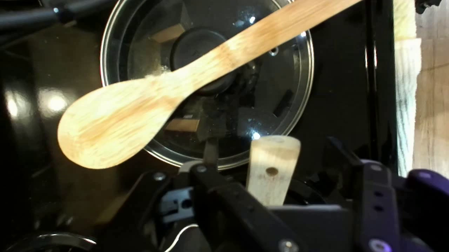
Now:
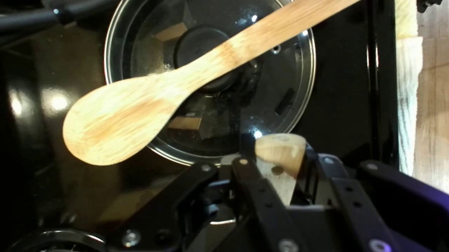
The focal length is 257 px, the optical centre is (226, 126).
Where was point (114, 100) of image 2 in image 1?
[109, 103]
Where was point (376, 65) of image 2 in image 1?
[375, 67]
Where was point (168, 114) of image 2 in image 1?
[164, 116]
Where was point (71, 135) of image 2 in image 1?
[65, 138]
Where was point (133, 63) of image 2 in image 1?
[130, 65]
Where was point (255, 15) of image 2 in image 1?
[253, 17]
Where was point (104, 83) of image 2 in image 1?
[101, 85]
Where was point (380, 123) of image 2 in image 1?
[378, 125]
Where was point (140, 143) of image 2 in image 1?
[137, 146]
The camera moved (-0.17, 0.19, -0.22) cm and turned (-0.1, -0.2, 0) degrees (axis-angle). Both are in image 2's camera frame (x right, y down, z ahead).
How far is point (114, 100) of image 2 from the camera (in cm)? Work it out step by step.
Same point in image 1: (109, 103)
Lens distortion: small
Without the rotation = (109, 103) rotated by (0.1, 0.2, 0) degrees = (110, 103)
Parallax in x = 110 - 114 = -4 px, too small to triangulate
Depth ~ 20.4 cm
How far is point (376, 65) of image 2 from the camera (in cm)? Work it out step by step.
Same point in image 1: (375, 67)
Lens distortion: small
Without the rotation = (375, 67) rotated by (0.1, 0.2, 0) degrees = (376, 66)
Parallax in y = 66 - 65 = 1 px, too small to triangulate
Depth ~ 27.9 cm
